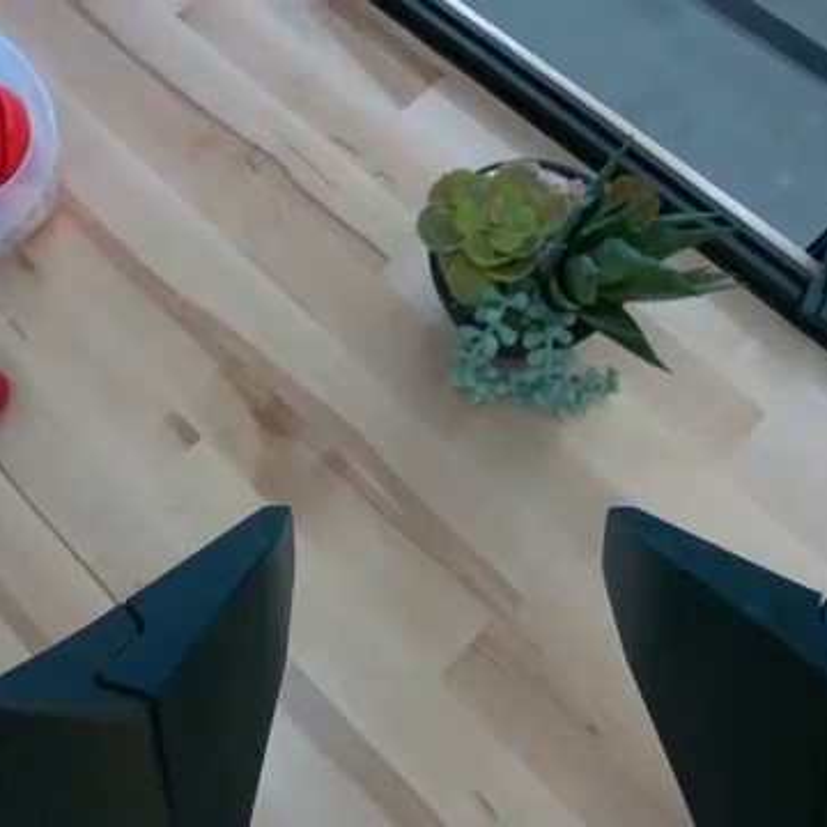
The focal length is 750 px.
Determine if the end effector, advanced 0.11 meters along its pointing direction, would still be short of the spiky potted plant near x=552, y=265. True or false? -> true
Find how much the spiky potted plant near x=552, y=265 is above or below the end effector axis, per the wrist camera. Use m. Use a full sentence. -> On the wrist cam picture, the spiky potted plant near x=552, y=265 is away from where the fingers aim, vertically, by 0.001 meters up.
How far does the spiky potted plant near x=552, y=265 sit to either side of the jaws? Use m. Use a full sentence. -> The horizontal offset in the image from the tool tip to the spiky potted plant near x=552, y=265 is 0.057 meters to the right.
